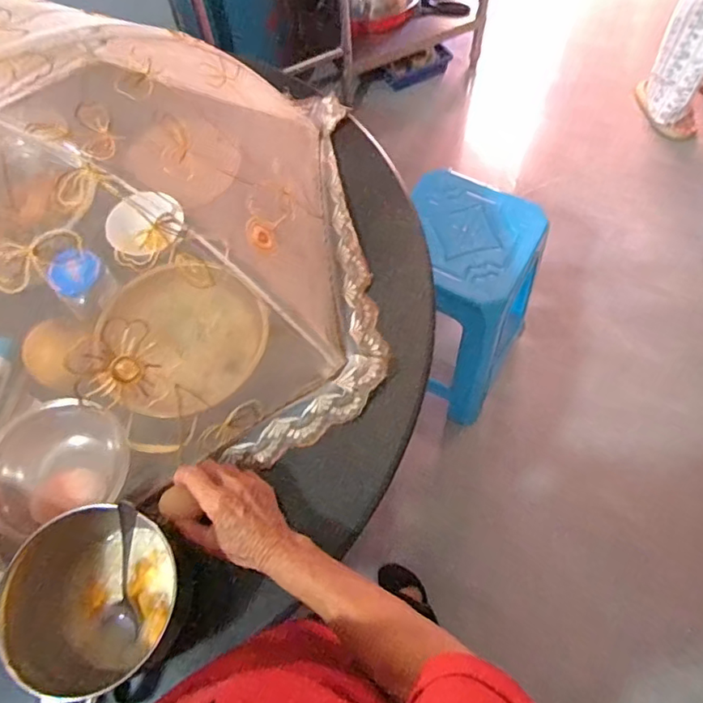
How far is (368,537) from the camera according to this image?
51.27 inches

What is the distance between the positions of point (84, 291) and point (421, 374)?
38.9cm

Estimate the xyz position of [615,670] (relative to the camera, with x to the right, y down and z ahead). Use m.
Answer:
(0.538, 0.649, 1.126)

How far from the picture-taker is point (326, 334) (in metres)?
0.629

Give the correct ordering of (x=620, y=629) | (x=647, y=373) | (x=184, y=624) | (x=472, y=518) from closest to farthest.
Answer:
(x=184, y=624) < (x=620, y=629) < (x=472, y=518) < (x=647, y=373)

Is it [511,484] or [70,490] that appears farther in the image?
[511,484]

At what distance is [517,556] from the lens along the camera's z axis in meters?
1.285

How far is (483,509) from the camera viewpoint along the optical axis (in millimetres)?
1340

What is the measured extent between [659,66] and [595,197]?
0.403 metres

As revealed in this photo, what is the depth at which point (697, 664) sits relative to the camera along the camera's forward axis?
112.5 cm

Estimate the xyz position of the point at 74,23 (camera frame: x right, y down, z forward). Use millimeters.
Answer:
(-276, -326, 551)

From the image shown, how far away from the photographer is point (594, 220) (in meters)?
1.734

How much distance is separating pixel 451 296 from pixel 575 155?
116.2cm

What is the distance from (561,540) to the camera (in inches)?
50.36

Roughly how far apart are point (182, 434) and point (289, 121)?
1.378ft

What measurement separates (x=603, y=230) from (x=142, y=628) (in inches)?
65.45

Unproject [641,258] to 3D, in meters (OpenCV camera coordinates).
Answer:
(0.849, -0.272, 1.623)

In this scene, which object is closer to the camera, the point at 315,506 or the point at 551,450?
the point at 315,506

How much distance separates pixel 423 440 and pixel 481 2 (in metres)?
1.454

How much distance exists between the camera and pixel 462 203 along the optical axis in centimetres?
112.4

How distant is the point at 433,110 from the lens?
1.862m

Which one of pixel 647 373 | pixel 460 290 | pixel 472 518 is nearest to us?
pixel 460 290

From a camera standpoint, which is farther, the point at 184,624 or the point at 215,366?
the point at 215,366
